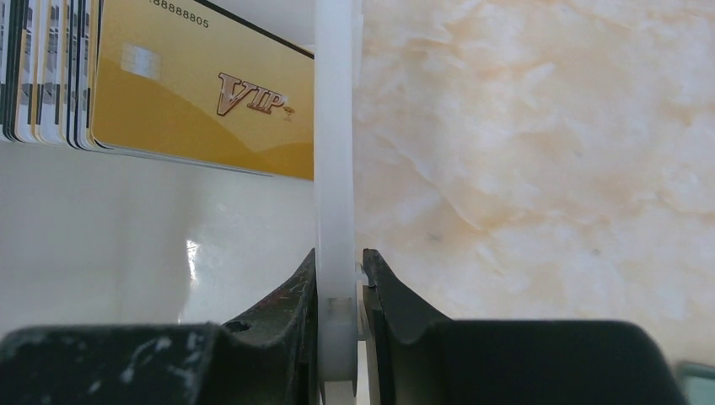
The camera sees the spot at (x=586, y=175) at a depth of 0.19 meters.
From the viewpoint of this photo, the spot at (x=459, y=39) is 0.19 meters away.
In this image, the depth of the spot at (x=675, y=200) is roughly 0.19 meters.
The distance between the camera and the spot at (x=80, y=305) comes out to 0.17 meters.
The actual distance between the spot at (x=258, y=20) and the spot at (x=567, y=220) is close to 0.19 meters.
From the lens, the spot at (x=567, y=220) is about 0.19 meters away.
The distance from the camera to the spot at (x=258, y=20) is 0.17 meters.
